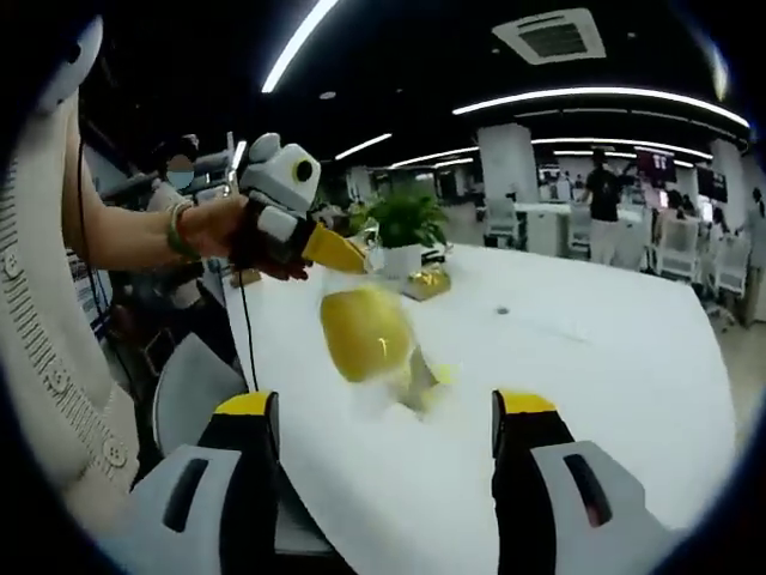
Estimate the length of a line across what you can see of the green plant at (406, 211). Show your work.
True span: about 18.6 cm
Edge pixels: (406, 193), (408, 244)
Apparent span = sqrt((408 - 406)^2 + (244 - 193)^2) = 51 px
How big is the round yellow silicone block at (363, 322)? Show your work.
True span: about 6.6 cm
Edge pixels: (353, 290), (381, 374)
Apparent span = sqrt((381 - 353)^2 + (374 - 290)^2) = 89 px
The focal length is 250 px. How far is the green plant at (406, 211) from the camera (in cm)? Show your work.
Depth = focal length * true span / apparent span = 250 * 18.6 / 51 = 91.2 cm
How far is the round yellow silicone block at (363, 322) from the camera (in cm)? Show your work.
Depth = focal length * true span / apparent span = 250 * 6.6 / 89 = 18.5 cm
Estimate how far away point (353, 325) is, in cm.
18.1
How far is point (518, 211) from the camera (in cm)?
293.9
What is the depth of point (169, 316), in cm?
97.1
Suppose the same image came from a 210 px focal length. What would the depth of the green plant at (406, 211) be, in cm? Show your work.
Depth = focal length * true span / apparent span = 210 * 18.6 / 51 = 76.6 cm
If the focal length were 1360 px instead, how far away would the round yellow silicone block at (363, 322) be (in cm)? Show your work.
Depth = focal length * true span / apparent span = 1360 * 6.6 / 89 = 100.9 cm
